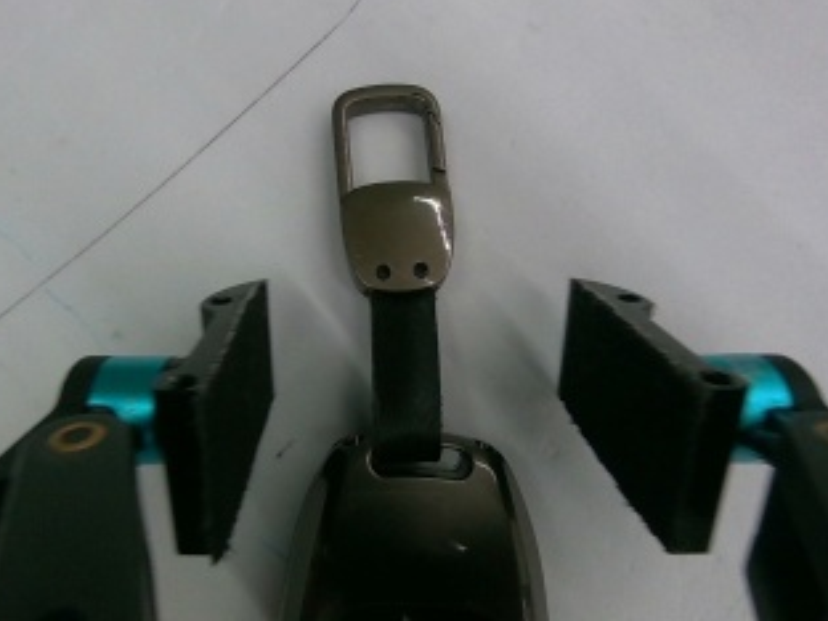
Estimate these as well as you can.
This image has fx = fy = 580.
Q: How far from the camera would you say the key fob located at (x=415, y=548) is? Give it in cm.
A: I'd say 8.2 cm.
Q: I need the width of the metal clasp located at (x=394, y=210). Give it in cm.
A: 1.9 cm wide.
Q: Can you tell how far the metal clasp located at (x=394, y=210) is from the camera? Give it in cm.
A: That's 10.3 cm.
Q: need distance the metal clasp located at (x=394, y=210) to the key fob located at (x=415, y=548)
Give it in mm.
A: Roughly 55 mm.
